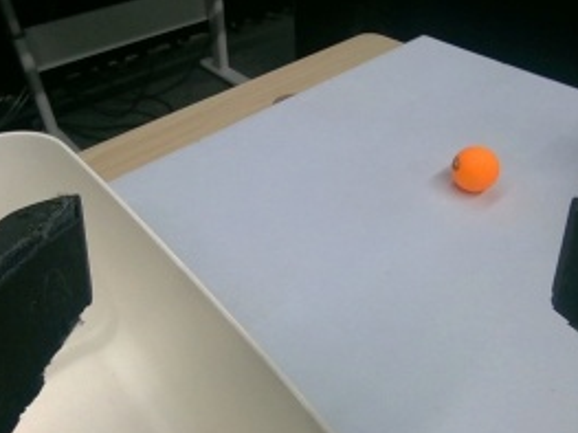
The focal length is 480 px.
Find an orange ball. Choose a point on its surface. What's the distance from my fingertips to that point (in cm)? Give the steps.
Where the fingertips would meet: pixel (319, 212), depth ≈ 11.4 cm
Orange ball: pixel (475, 168), depth ≈ 41.2 cm
Ahead = object depth - fingertip depth = 41.2 - 11.4 = 29.8 cm
Right of the fingertips ≈ 16.1 cm
Down from the fingertips ≈ -1.8 cm
Total distance = √(ahead² + right² + down²) = √(29.8² + 16.1² + (-1.8)²) = 33.9 cm
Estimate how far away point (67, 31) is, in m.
1.771
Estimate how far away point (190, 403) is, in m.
0.270
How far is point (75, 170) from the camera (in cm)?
23.4
